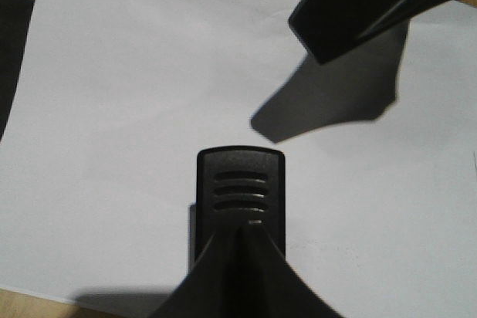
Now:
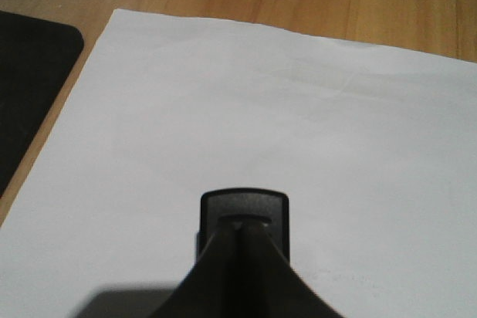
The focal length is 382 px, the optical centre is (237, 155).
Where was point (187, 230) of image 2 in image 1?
[180, 199]
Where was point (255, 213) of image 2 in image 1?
[254, 172]
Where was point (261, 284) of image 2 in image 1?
on the gripper
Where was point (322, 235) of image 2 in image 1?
[310, 209]
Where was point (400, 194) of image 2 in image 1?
[385, 172]
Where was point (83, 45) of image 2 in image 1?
hidden
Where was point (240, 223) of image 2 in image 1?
on the gripper
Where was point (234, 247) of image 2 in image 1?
on the gripper
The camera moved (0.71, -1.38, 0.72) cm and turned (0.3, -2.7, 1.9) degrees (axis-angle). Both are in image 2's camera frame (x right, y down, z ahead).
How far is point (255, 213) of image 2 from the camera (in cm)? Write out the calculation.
Same point in image 1: (254, 172)
Lens distortion: small
With the camera's turn undone = (254, 172) rotated by (-0.3, 2.7, -1.9) degrees = (273, 173)
Disparity in y = 173 - 213 = -40 px
Pixels from centre = 173 - 155 = 18 px
Depth = (focal length × move down - pixels from centre × move ahead) / disparity = (382 × (-1.38) - 18 × 0.72) / (-40) = (-527.16 - 12.96) / (-40) = -540.12 / (-40) = 13.5 cm
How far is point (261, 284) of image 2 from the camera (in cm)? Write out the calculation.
Same point in image 1: it moves with the camera, so can't triangulate
Estimated depth ≈ 8.2 cm
